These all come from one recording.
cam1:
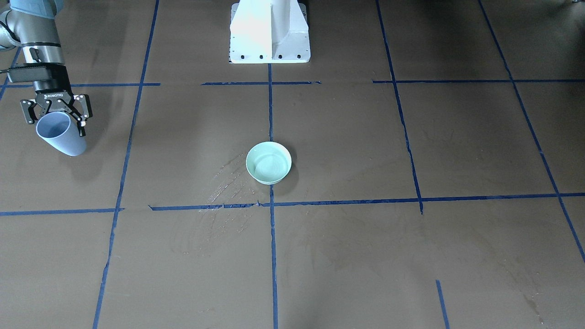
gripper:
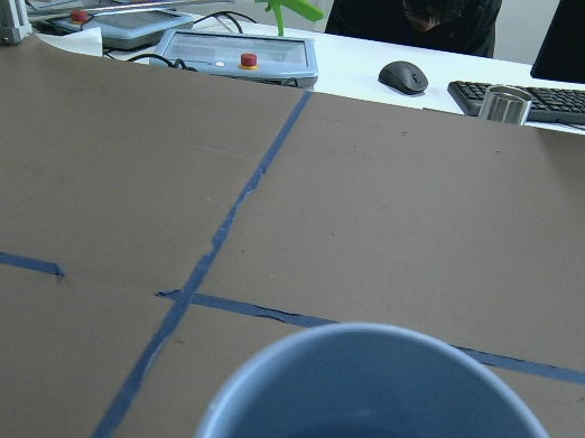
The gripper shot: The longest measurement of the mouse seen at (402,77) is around 3.7 inches.
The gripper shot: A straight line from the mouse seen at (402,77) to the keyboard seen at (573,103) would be 12.3 inches long.
